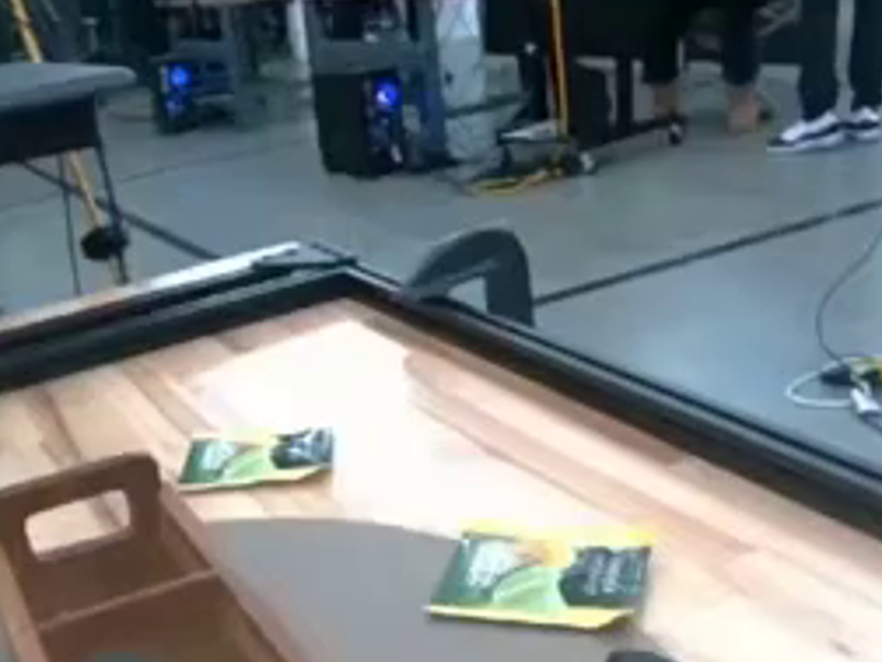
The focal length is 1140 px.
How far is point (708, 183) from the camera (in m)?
4.14
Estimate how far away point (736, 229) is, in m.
3.62
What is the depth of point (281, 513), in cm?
52.5
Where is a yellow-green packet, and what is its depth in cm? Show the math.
Position in the image: (526, 579)
Endpoints: (447, 575), (646, 580)
Size in pixels = √((646 - 447)² + (580 - 575)²) = 199 px
True size ≈ 7.4 cm
Distance from the camera = focal length · true size / size in pixels = 1140 · 7.4 / 199 = 42.4 cm
